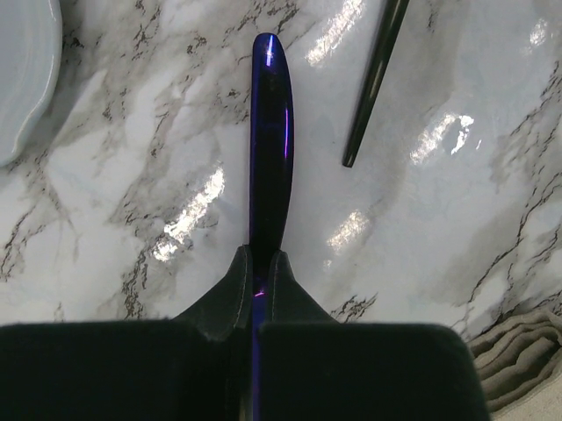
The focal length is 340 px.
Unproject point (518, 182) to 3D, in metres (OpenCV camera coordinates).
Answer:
(0.100, -0.013, 0.144)

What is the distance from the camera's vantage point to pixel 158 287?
0.521 ft

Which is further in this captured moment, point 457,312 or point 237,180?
point 457,312

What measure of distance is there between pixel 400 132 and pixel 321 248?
0.059 m

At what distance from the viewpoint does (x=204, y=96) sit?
0.431 ft

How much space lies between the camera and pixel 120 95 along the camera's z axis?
131 millimetres

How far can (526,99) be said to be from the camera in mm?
133

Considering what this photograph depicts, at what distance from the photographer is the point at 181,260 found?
15.4 cm

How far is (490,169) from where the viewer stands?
14.2cm

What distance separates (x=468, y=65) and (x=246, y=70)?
8.4 centimetres

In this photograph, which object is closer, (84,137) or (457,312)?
(84,137)

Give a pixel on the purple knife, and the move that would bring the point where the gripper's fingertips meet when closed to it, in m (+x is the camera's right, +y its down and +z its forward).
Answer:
[270, 132], offset (0.002, -0.050, -0.018)

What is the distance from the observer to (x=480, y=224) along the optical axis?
0.150m

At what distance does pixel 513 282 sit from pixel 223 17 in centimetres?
17.0

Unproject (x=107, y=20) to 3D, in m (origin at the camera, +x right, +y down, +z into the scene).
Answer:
(-0.063, -0.070, 0.122)

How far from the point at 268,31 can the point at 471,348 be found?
0.173 m

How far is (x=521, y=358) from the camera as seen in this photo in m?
0.154
